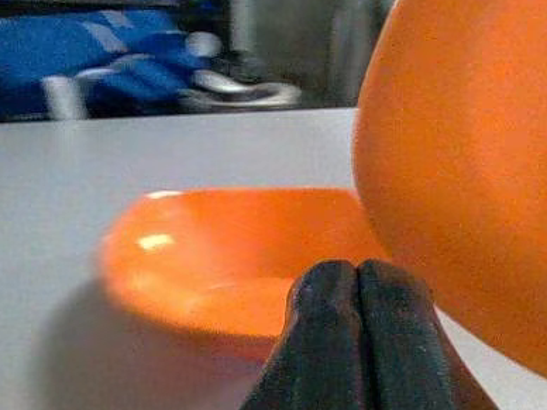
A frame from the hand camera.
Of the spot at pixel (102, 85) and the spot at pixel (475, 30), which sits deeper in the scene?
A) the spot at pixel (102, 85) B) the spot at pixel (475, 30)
A)

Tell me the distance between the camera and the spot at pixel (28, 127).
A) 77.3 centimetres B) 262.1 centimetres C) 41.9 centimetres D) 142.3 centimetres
A)

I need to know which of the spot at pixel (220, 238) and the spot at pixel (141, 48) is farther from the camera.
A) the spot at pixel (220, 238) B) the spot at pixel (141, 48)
B)

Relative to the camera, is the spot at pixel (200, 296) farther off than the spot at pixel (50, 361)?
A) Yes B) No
A)

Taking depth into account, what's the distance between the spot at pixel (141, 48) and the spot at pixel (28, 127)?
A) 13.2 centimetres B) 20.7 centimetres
B)

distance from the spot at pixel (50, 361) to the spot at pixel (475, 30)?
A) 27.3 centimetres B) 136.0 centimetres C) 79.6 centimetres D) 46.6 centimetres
A)

